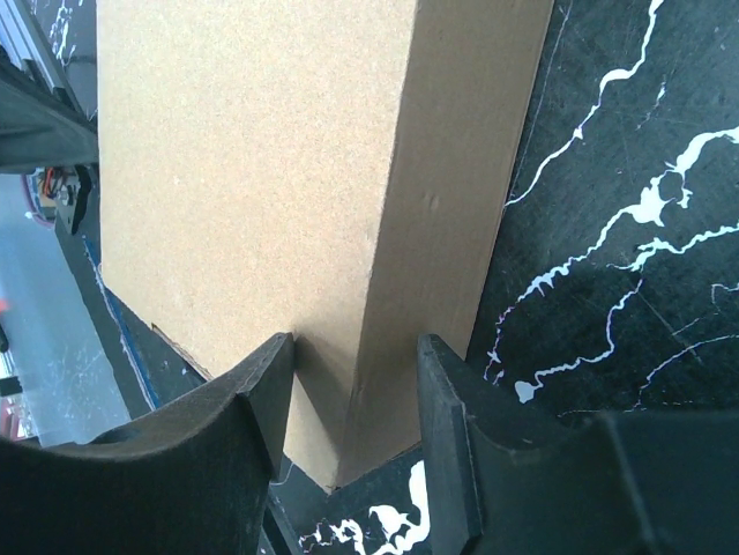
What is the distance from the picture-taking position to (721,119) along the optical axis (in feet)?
0.39

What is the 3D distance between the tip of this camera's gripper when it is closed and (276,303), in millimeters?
26

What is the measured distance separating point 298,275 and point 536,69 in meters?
0.09

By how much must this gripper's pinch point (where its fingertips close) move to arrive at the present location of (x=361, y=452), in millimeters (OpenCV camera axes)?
(2, 32, -2)

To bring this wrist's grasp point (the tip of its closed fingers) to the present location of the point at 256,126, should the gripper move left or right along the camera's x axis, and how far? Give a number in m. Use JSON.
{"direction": "left", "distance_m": 0.029}

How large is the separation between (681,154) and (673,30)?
0.03 metres

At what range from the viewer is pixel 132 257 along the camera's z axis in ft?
0.74

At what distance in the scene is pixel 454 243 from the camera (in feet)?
0.48

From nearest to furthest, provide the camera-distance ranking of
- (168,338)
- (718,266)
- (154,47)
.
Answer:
(718,266) < (154,47) < (168,338)

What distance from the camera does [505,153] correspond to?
15.0 centimetres

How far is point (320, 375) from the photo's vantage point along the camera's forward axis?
0.14 meters

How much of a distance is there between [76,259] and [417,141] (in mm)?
473

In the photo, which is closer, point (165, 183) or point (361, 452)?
point (361, 452)

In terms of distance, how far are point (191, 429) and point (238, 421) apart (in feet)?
0.04

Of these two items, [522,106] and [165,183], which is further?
[165,183]

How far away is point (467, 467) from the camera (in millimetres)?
70

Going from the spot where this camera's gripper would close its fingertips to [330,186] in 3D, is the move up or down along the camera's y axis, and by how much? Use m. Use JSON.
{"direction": "up", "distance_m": 0.043}

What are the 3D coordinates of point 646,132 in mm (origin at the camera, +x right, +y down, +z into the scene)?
(73, -38, 130)

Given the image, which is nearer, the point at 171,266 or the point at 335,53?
the point at 335,53

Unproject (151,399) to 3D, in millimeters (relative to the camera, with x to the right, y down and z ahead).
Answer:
(-171, 96, 394)

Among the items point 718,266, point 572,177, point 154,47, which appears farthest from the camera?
point 154,47

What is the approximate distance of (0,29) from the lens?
588 mm

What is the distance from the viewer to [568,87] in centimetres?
14.4

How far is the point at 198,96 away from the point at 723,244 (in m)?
0.16

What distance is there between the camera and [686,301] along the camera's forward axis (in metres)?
0.13

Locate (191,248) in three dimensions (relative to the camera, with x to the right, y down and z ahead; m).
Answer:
(-0.066, -0.011, 0.186)

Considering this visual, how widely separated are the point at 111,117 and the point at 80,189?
273 millimetres
